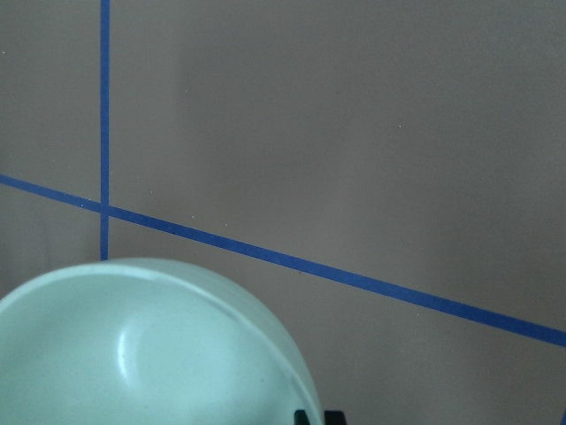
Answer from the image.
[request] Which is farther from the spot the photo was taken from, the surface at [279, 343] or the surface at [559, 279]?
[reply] the surface at [559, 279]
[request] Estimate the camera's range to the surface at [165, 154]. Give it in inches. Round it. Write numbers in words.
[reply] fourteen inches
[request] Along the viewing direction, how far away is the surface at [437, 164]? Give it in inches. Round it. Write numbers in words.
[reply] ten inches
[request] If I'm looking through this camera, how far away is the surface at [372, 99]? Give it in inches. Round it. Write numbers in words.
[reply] eleven inches
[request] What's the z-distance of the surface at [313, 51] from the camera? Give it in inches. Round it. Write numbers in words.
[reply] eleven inches
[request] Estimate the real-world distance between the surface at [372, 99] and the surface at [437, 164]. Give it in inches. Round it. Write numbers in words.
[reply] two inches
